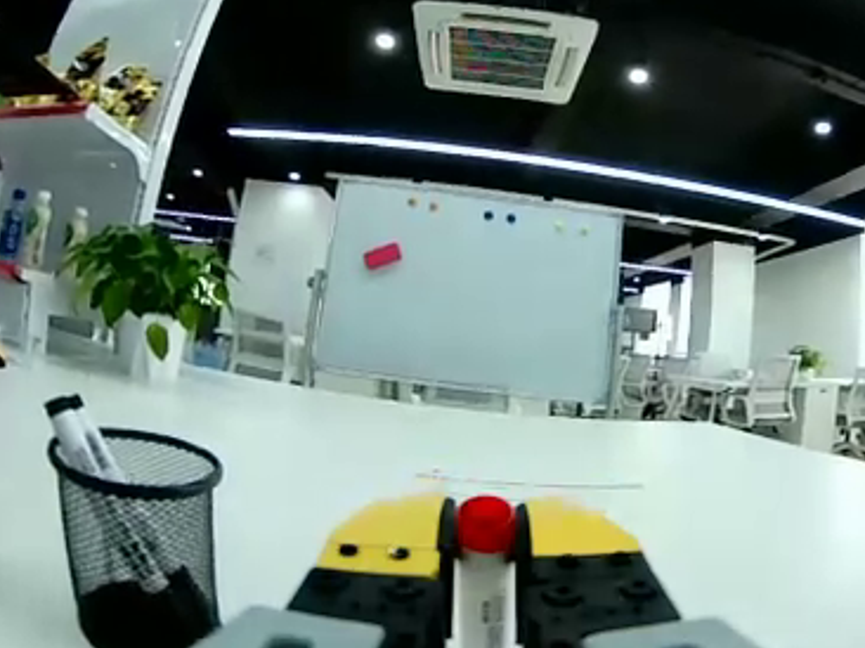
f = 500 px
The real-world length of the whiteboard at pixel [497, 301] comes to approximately 86.3 cm.
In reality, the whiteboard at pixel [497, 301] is 56.1 cm wide.
